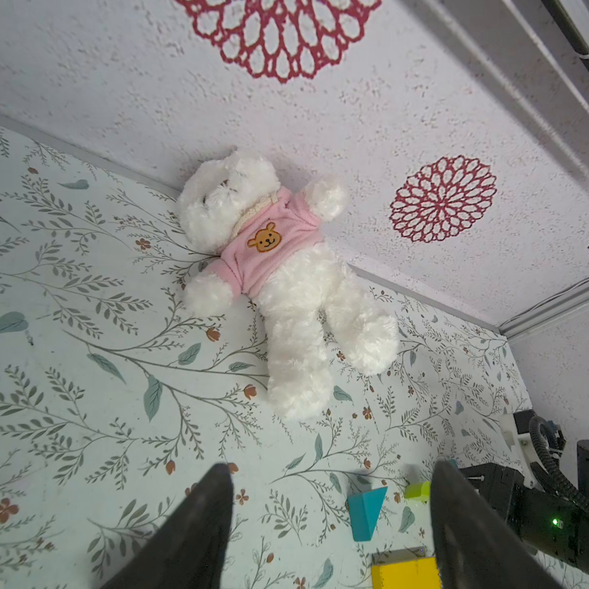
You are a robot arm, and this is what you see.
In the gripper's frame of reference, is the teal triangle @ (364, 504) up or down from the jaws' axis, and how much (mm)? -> Move 262 mm down.
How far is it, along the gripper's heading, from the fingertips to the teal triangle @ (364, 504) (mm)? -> The teal triangle @ (364, 504) is 156 mm ahead.
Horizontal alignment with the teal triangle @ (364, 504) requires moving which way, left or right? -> It's right for the teal triangle @ (364, 504).
